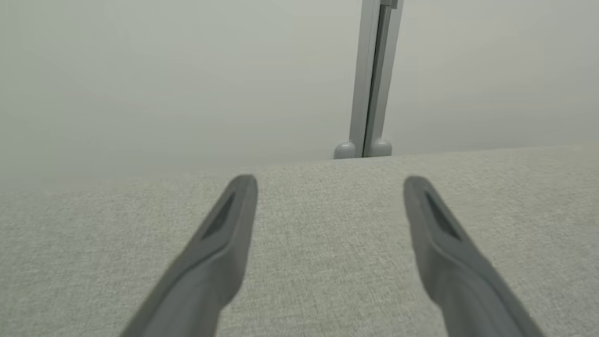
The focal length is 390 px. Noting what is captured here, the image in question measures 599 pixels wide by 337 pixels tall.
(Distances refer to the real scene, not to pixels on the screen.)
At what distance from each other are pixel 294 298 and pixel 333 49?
1.530 feet

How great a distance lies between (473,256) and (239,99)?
572 mm

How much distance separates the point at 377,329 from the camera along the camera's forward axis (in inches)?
7.57

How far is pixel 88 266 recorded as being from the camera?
9.52 inches

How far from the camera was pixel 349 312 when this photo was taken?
0.203 metres

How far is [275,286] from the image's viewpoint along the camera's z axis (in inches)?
8.70

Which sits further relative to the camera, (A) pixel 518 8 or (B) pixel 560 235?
(A) pixel 518 8

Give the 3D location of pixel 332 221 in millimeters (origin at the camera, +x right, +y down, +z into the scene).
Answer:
(24, 38, 276)

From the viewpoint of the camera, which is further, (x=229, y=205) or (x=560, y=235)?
(x=560, y=235)

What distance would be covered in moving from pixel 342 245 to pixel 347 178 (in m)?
0.093

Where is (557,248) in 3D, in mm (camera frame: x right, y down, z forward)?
(172, 54, 241)

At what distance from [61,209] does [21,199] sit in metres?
0.044

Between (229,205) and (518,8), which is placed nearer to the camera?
(229,205)

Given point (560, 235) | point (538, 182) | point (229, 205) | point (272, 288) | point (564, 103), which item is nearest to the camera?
point (229, 205)

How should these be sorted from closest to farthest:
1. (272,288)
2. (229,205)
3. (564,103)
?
(229,205) < (272,288) < (564,103)

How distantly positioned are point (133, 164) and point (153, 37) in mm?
208

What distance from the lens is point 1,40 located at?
21.00 inches

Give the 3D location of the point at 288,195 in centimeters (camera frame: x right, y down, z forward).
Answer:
(-0.8, 2.1, 30.8)

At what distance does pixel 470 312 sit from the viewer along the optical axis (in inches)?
2.51

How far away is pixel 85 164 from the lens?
0.636 metres

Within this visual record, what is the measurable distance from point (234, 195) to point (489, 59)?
681mm

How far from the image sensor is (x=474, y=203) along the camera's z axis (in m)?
0.292

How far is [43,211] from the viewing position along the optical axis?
29.7 cm
